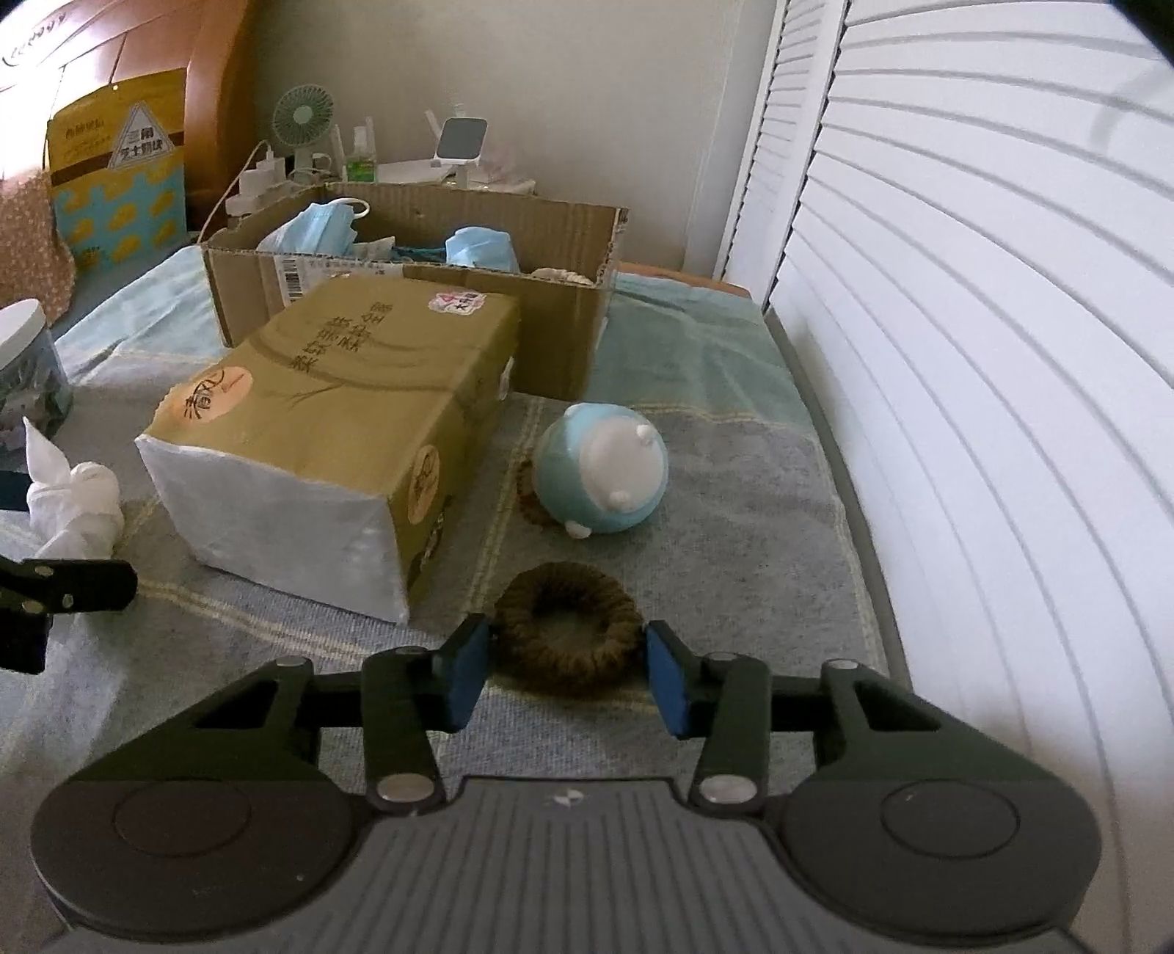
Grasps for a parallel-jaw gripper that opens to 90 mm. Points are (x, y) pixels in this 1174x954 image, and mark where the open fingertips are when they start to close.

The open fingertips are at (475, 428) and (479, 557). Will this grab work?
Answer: No

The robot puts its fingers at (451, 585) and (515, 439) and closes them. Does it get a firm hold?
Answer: No

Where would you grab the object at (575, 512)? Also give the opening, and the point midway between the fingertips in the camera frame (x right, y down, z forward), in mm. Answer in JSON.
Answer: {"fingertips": [[513, 498], [680, 505]], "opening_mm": 60, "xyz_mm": [10, -1, 194]}

